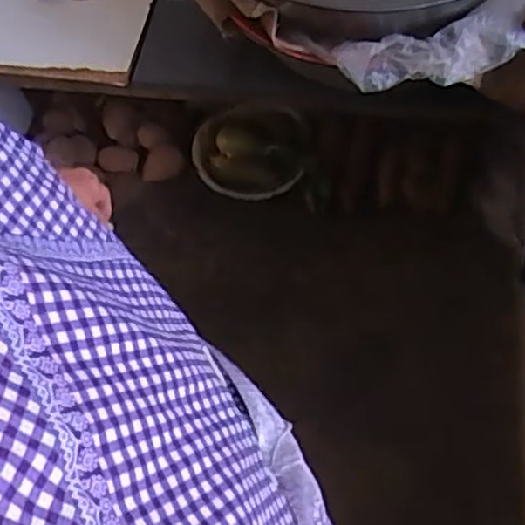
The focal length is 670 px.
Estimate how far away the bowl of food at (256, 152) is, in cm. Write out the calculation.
Endpoints: (191, 150), (305, 150)
True size: about 25.6 cm
Size in pixels = 305 - 191 = 114 px
Depth = focal length * true size / size in pixels = 670 * 25.6 / 114 = 150.5 cm
